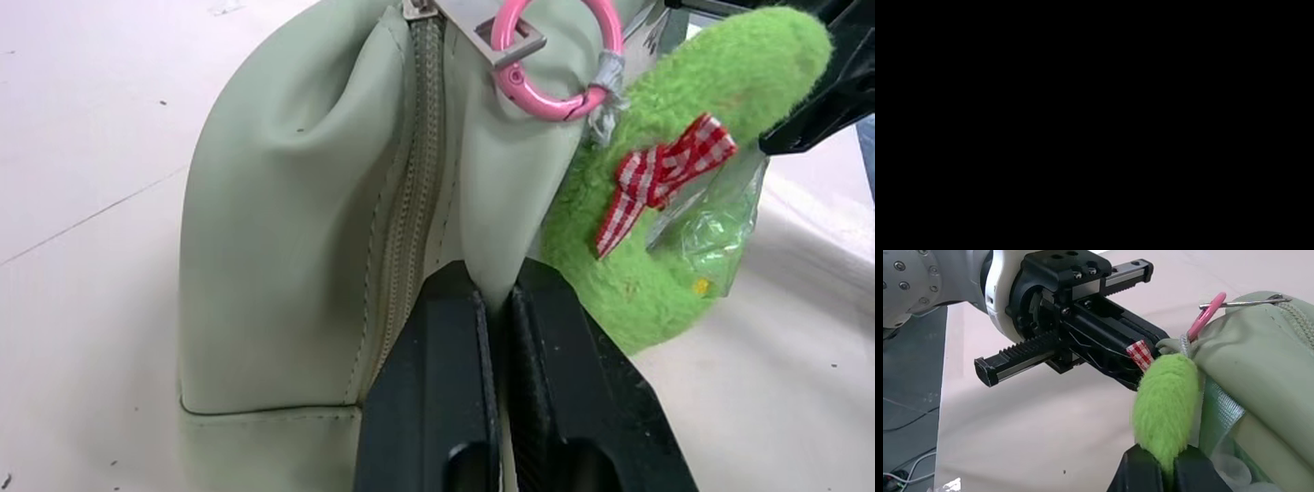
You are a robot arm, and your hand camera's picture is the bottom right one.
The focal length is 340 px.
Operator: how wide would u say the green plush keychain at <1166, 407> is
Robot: about 1.7 cm
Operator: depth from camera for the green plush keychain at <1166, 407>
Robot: about 8.9 cm
